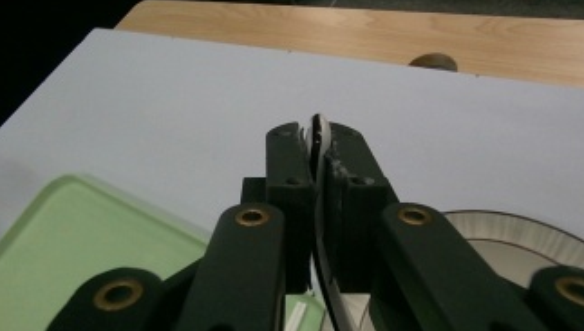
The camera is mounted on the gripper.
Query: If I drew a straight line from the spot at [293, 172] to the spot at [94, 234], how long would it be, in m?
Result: That's roughly 0.367m.
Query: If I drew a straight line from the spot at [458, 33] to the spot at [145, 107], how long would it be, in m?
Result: That's roughly 0.368m.
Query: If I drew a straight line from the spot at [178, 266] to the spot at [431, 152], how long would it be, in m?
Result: That's roughly 0.231m.
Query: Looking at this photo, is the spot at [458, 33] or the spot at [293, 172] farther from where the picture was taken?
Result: The spot at [458, 33] sits farther back.
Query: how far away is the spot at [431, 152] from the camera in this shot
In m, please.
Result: Approximately 0.318m.
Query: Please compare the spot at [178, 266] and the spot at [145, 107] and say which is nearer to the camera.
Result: The spot at [178, 266], by the look of it.
